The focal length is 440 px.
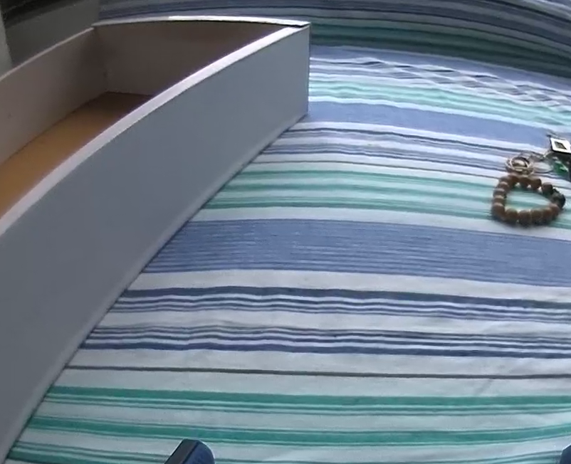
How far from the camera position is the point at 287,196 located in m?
0.344

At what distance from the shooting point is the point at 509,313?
24.6 centimetres

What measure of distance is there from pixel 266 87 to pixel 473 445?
31.1 centimetres

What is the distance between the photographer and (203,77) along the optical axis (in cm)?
28.9

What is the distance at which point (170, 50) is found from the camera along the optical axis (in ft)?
1.508

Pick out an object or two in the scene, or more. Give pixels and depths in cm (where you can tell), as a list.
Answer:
- brown wooden bead bracelet [527, 203]
- long white box [103, 223]: 24.8 cm

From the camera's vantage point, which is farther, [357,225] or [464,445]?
[357,225]

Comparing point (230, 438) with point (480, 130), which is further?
point (480, 130)

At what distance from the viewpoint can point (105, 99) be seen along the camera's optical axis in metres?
0.525

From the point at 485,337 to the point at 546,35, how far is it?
586 millimetres

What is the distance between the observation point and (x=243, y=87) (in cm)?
33.4

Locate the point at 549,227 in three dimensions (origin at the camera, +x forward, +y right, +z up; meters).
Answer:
(0.307, 0.208, 0.011)

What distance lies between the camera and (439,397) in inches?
8.16

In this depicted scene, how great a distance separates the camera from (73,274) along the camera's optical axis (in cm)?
23.5

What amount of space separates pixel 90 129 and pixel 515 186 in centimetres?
44.5

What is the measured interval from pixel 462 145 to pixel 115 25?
42.7 centimetres

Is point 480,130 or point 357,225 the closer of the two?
point 357,225

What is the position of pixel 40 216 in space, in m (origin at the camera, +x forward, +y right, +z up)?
(0.202, -0.127, 0.014)
